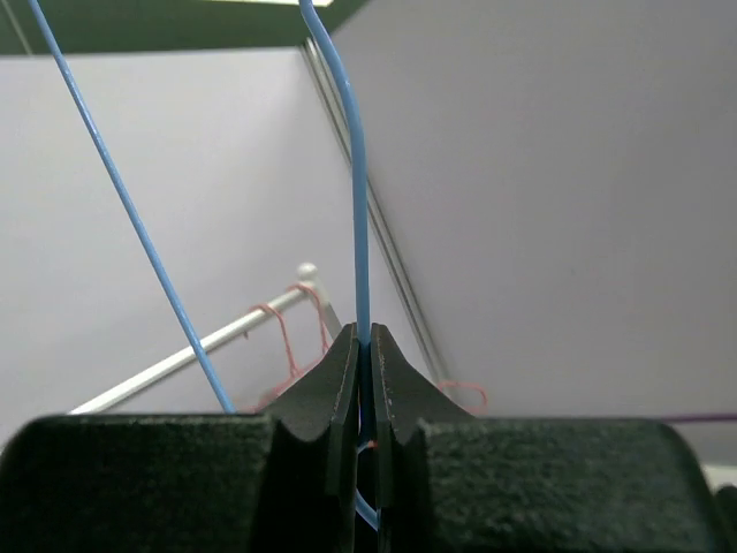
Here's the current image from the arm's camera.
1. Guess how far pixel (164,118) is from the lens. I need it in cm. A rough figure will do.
around 71 cm
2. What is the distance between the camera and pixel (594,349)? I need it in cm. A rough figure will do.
around 81 cm
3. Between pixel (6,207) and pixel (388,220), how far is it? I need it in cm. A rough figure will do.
around 67 cm
